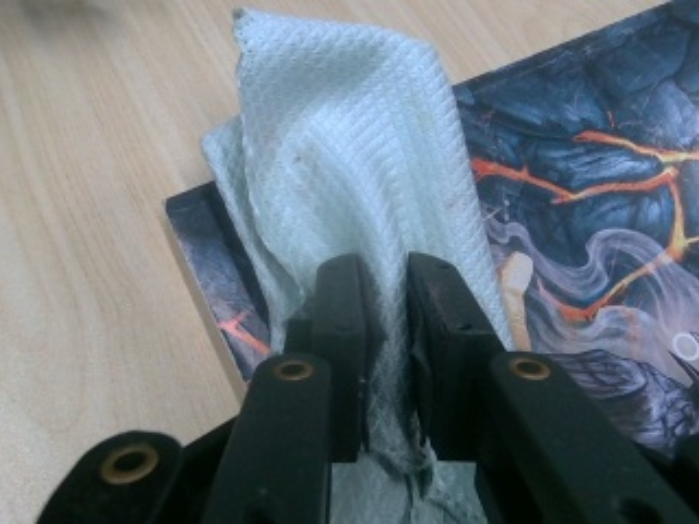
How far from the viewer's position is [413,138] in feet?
0.34

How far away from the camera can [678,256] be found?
0.424 ft

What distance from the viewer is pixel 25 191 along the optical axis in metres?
0.13

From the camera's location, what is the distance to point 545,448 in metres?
0.05

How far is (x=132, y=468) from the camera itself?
0.06 metres

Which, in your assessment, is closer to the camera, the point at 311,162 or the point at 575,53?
the point at 311,162

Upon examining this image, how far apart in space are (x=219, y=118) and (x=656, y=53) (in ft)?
0.47

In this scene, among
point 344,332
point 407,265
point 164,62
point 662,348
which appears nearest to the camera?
point 344,332

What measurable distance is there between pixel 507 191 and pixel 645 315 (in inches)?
1.84

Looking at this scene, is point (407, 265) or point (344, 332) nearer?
point (344, 332)

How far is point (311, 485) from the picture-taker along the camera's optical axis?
0.05 metres

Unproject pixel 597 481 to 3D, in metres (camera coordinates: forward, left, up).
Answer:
(0.048, -0.025, -0.022)

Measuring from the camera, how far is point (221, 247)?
0.11 metres

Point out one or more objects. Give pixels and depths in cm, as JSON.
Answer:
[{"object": "tissue", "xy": [357, 164], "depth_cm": 9.6}]

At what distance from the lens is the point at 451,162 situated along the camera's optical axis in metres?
0.10

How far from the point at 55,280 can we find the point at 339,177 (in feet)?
0.26

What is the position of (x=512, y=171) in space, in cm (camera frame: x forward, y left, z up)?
(13.4, -4.6, 2.5)

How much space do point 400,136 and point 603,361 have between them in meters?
0.07
